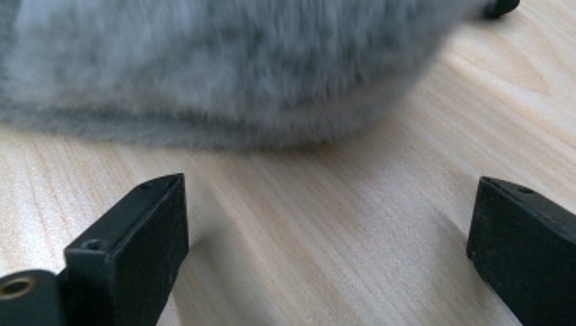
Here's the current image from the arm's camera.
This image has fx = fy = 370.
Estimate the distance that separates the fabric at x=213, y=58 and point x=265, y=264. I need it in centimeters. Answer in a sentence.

The distance separating the fabric at x=213, y=58 and point x=265, y=264 is roughly 5.5 cm.

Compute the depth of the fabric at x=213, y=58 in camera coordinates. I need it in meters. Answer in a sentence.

The camera is separated from the fabric at x=213, y=58 by 0.090 m.

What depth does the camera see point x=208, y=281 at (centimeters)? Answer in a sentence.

The range from the camera to point x=208, y=281 is 9.8 cm.

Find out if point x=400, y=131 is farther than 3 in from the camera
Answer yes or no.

Yes.

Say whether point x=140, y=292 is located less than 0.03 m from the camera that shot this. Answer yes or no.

No.

